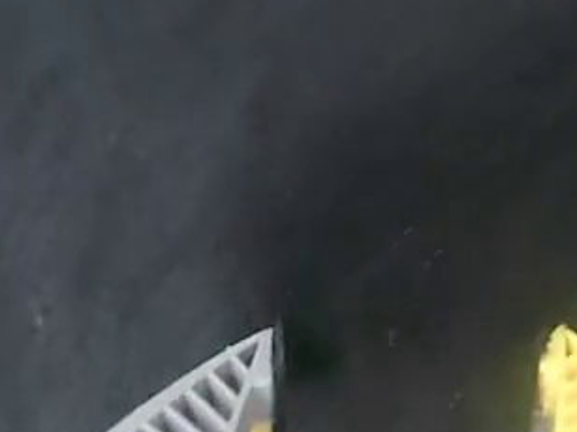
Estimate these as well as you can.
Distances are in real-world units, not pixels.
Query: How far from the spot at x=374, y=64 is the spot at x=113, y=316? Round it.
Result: approximately 5 cm
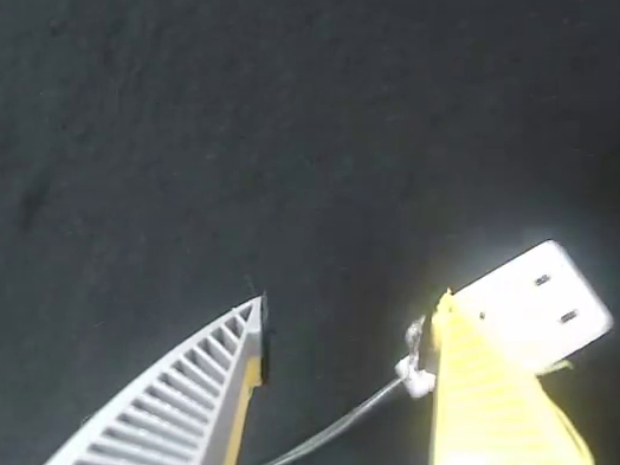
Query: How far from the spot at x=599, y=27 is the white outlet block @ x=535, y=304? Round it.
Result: approximately 11 cm
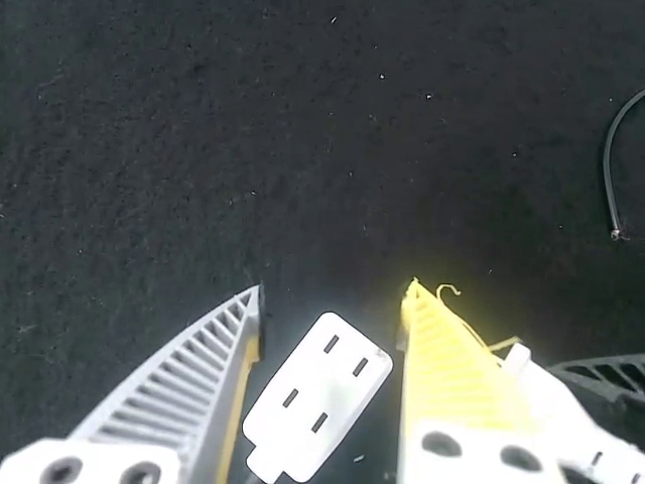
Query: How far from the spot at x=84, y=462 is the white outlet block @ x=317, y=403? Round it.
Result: approximately 9 cm
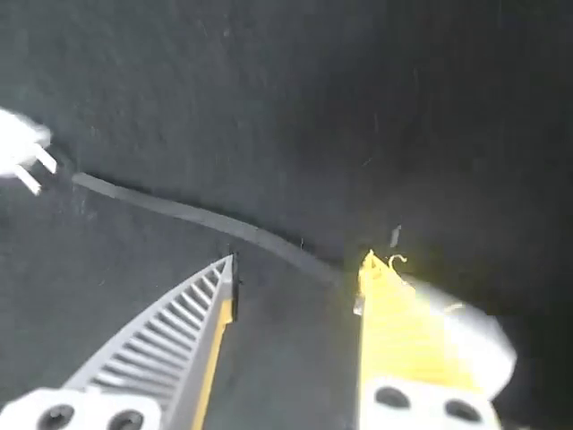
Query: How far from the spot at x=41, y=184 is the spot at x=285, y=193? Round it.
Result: approximately 11 cm
